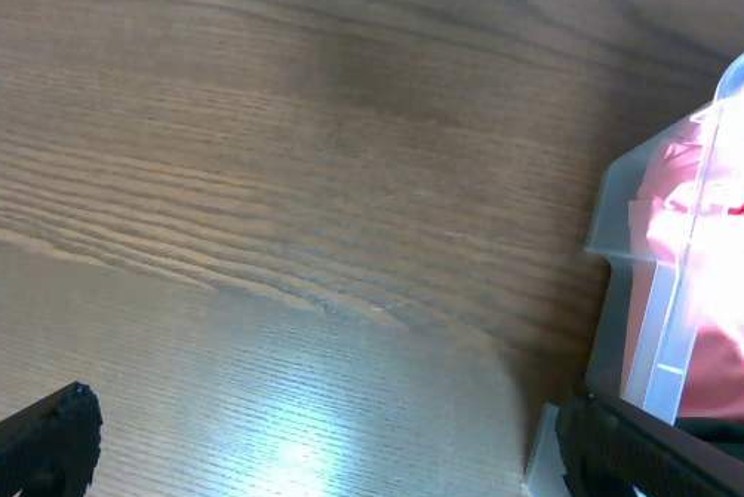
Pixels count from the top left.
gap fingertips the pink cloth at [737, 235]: 225mm
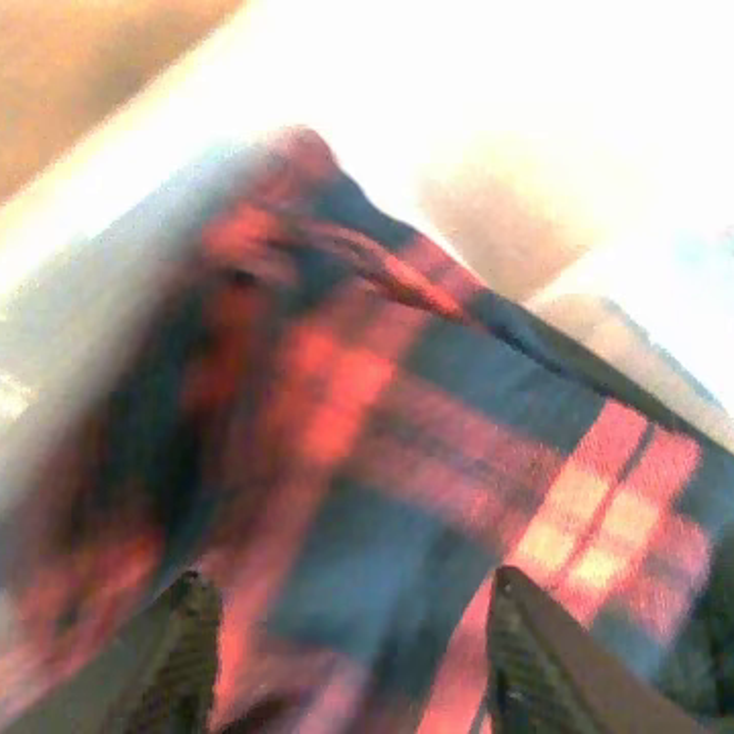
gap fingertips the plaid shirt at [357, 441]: 77mm
